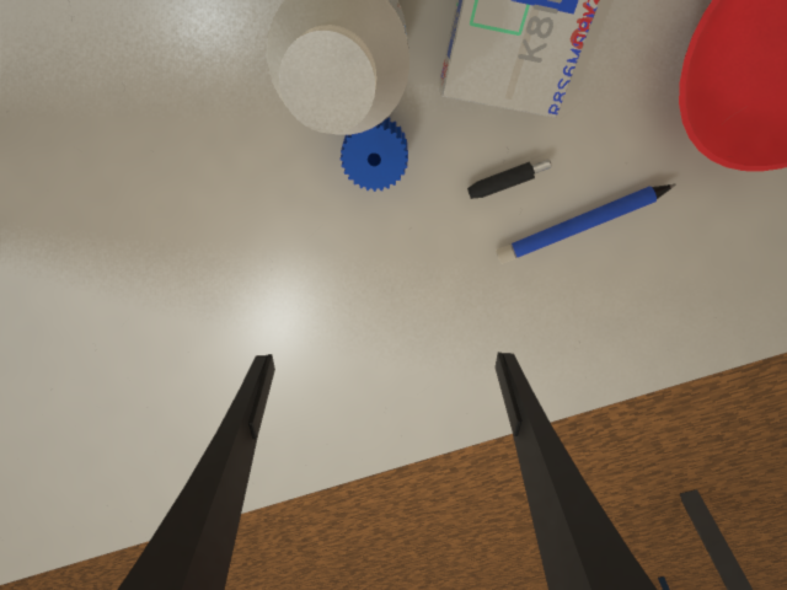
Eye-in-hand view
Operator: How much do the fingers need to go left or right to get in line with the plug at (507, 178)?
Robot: Right: 0.072 m
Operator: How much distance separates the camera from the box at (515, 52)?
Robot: 0.224 m
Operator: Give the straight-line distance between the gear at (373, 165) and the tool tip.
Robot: 0.157 m
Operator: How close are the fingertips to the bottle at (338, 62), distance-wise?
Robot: 0.091 m
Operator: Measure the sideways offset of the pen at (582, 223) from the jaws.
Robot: Right: 0.122 m
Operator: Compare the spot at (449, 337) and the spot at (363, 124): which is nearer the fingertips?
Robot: The spot at (363, 124)
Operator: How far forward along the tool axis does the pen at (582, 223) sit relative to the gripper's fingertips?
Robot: 0.163 m
